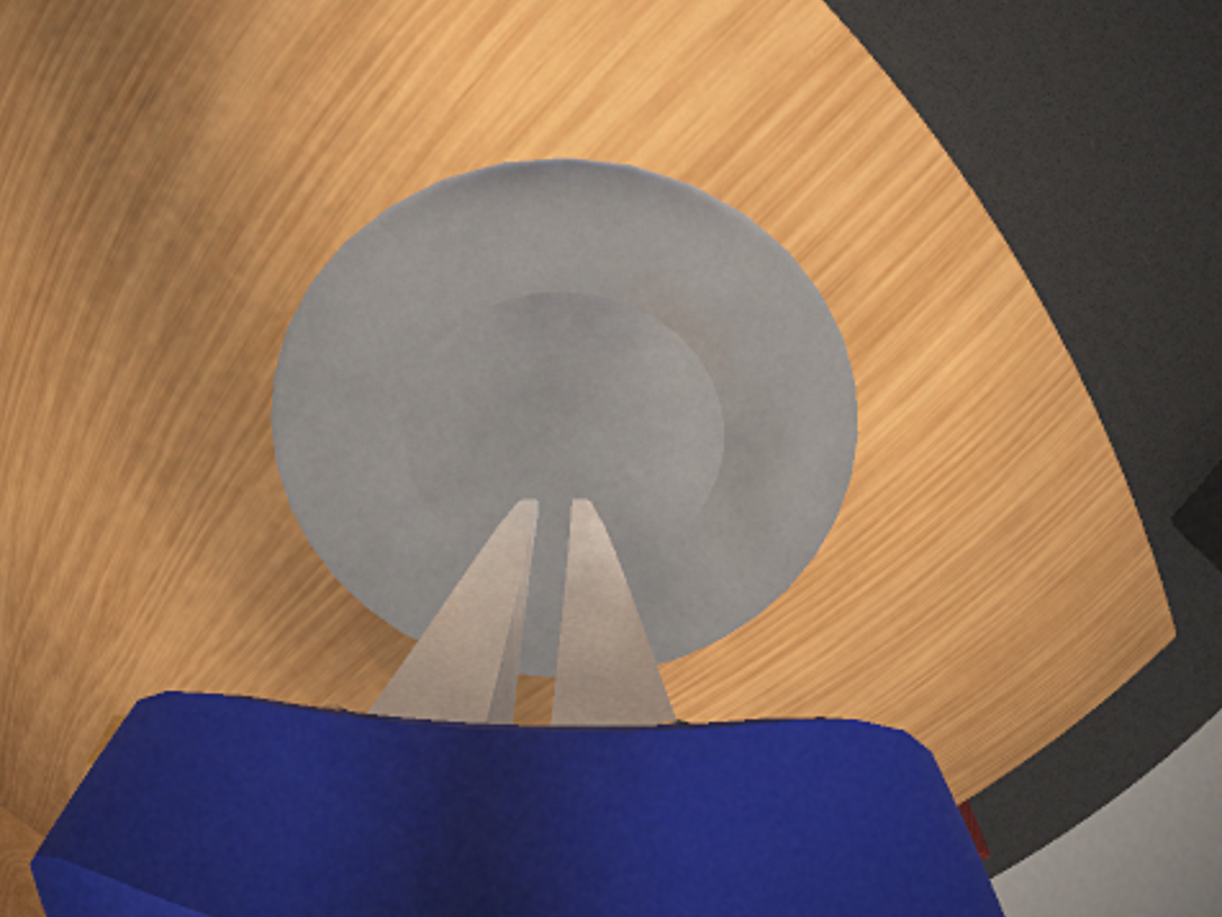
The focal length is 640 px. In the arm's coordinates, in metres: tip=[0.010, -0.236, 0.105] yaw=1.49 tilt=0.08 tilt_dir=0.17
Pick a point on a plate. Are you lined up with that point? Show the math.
Plate: at (566, 396)
Going straight down, the gripper lands at: (562, 388)
Error right in the image ≈ 0.001 m
Error up in the image ≈ -0.003 m
Image right, in the arm's axes = (cos(yaw), sin(yaw)) = (cos(1.49), sin(1.49)) = (0.081, 0.997)
Image up, in the arm's axes = (-sin(yaw), cos(yaw)) = (-0.997, 0.081)
Move = error right * image right + error up * image up = 0.001 * (0.081, 0.997) + (-0.003) * (-0.997, 0.081) = (0.003, 0.001) m
New position = tip + move = (0.010, -0.236) + (0.003, 0.001) = (0.013, -0.235) m
Distance to move = sqrt(0.003^2 + 0.001^2) = 0.003 m
Lined up (within 0.02 m)? 0.003 < 0.02, so yes
